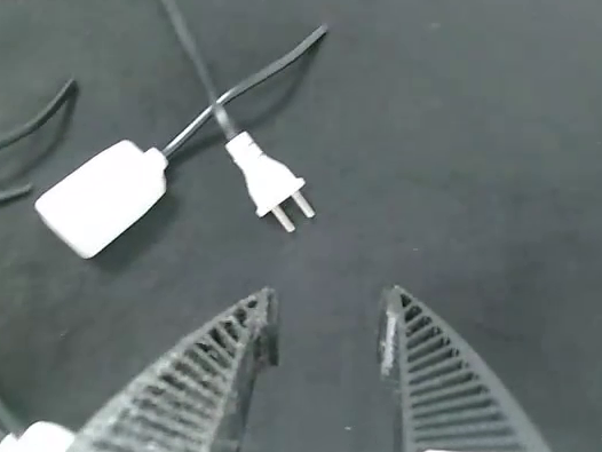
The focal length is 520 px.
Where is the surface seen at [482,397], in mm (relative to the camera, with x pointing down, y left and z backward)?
(31, -33, -93)

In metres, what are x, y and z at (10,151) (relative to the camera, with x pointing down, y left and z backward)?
(-0.035, 0.138, -0.253)

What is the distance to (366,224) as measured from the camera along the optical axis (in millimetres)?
255

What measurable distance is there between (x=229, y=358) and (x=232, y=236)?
144 mm

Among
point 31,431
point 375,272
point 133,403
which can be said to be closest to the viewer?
point 133,403

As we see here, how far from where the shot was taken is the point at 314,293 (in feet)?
0.788

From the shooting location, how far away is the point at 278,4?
0.300m

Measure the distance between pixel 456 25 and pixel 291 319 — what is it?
0.199 m

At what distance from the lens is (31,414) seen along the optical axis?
0.212 m

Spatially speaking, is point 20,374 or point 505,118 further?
point 505,118

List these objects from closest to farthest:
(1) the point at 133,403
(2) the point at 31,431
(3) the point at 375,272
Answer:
(1) the point at 133,403 < (2) the point at 31,431 < (3) the point at 375,272

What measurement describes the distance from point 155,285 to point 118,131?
82 millimetres

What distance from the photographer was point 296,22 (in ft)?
0.972

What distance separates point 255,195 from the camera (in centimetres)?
25.4

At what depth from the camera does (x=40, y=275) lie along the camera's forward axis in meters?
0.233

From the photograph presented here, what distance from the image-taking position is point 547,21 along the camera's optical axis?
31.2cm

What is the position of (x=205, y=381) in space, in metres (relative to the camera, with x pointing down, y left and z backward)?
(0.030, 0.018, -0.099)

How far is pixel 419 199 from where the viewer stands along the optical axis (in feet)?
0.860

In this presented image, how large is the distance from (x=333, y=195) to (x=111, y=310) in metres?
0.116

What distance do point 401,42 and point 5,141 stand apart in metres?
0.212

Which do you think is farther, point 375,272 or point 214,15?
point 214,15

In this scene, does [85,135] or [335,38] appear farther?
[335,38]

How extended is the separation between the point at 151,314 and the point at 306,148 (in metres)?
0.111
